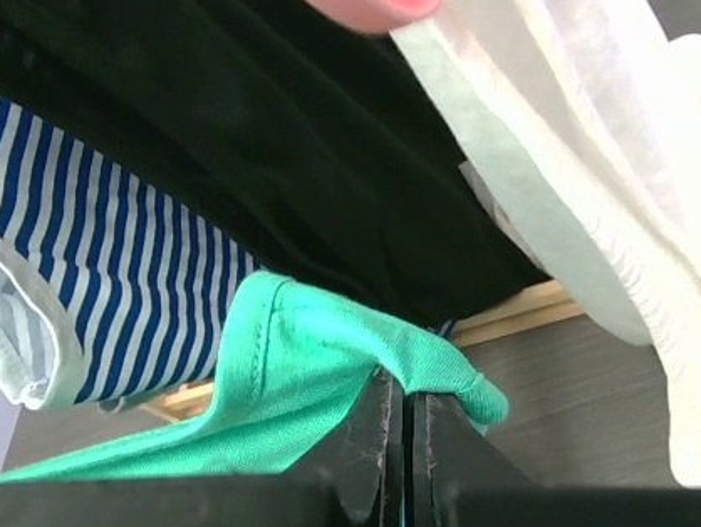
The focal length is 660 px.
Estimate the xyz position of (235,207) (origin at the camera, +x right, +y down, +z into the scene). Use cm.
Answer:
(-5.2, -2.5, 31.1)

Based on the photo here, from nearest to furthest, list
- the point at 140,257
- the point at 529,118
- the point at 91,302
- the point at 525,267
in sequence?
the point at 529,118
the point at 91,302
the point at 140,257
the point at 525,267

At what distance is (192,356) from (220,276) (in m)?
0.051

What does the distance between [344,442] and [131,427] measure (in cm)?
72.5

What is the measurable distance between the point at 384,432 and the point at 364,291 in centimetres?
26.3

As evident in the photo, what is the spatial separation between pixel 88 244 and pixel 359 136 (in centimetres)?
14.9

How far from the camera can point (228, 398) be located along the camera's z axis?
0.150 m

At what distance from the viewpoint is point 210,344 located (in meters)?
0.316

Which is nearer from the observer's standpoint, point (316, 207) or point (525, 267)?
point (316, 207)

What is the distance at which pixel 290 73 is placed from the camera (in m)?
0.327

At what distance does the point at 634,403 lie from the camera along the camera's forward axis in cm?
43.1

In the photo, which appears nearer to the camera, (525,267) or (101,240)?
(101,240)

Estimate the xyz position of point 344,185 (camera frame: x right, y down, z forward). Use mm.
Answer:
(-2, -39, 339)

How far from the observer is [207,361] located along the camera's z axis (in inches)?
12.38

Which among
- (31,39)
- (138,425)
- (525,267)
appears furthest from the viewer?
(138,425)

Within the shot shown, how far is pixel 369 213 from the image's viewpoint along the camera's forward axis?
35.2 centimetres

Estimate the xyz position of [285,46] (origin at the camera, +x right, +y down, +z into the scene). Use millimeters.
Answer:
(-30, -102, 323)

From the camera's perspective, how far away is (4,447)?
91.1cm

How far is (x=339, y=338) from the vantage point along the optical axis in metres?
0.133

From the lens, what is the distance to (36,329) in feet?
0.899

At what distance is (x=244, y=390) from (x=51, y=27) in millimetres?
164

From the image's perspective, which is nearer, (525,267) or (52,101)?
(52,101)

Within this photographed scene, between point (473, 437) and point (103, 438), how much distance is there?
771 mm
